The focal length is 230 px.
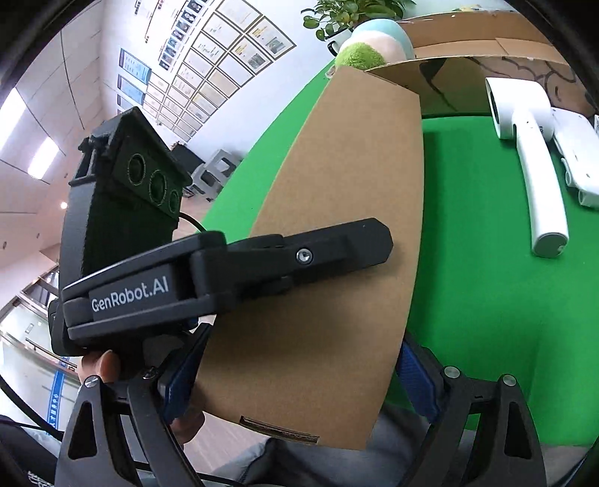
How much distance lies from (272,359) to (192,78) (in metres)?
2.798

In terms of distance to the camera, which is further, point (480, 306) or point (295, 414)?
point (480, 306)

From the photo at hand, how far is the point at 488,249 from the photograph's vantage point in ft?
0.400

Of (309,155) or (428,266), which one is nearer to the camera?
(309,155)

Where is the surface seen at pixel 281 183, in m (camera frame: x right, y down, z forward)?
(-0.009, -0.038, 0.113)

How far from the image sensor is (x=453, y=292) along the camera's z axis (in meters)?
0.130

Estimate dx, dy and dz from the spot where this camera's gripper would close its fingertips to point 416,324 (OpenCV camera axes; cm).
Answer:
(7.9, 1.0, 0.9)

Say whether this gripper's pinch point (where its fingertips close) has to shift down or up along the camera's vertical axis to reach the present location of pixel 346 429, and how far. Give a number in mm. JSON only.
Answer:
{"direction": "down", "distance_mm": 40}

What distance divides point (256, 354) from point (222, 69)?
7.793ft

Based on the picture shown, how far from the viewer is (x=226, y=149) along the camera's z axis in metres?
2.931

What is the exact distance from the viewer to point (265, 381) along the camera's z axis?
8.4 centimetres

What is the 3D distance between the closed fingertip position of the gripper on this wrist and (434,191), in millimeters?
158

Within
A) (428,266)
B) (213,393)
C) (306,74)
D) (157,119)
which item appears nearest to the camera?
(213,393)

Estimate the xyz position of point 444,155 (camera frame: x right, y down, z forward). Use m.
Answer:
(0.145, -0.102, 0.177)

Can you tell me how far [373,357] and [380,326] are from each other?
0.048ft

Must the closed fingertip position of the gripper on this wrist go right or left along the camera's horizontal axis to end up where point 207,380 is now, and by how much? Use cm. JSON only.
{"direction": "left", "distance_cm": 4.0}

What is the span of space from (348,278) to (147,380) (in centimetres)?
9.3

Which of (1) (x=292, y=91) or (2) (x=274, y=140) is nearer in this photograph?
(2) (x=274, y=140)

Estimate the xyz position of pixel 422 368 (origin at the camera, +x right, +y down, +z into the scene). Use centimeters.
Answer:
(4.8, 4.4, 7.3)

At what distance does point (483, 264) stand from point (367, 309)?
103 millimetres

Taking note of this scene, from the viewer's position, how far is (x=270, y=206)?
10.9 cm

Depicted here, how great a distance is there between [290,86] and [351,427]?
2022 mm

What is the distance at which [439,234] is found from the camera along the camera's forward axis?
154 mm

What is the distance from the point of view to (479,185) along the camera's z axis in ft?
0.467

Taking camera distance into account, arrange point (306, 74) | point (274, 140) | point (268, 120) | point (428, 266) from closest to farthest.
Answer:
point (428, 266) → point (274, 140) → point (306, 74) → point (268, 120)

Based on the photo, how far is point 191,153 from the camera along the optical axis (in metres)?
3.395

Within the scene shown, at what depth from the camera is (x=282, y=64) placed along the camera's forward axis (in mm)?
1270
